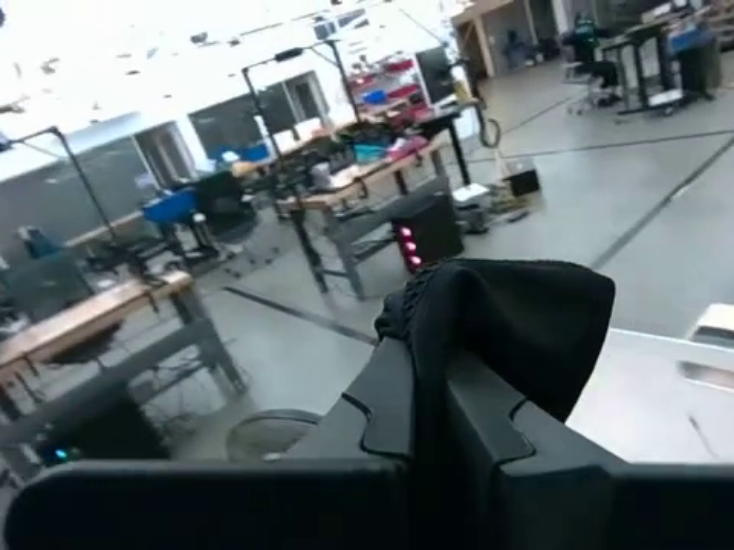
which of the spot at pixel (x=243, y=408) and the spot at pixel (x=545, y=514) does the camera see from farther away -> the spot at pixel (x=243, y=408)
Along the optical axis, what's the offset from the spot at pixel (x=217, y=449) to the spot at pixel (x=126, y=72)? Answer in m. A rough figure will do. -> 1.5 m
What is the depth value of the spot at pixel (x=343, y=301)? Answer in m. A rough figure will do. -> 3.9 m
